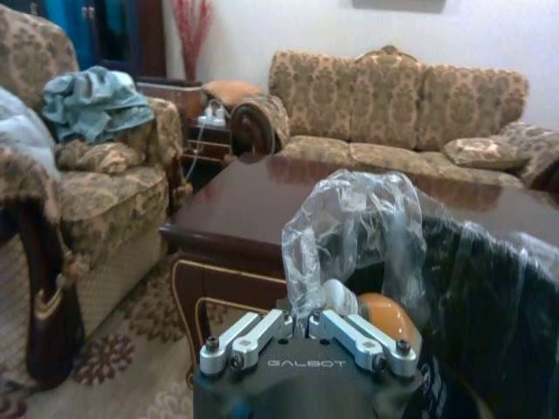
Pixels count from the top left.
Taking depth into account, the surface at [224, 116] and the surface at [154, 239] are 3 feet apart.
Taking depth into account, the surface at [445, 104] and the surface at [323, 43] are 4 feet apart.
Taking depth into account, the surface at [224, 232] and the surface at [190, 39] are 7 feet apart.
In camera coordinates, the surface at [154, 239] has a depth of 5 feet.
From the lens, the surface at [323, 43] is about 8 feet away.
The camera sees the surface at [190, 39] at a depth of 8 feet.
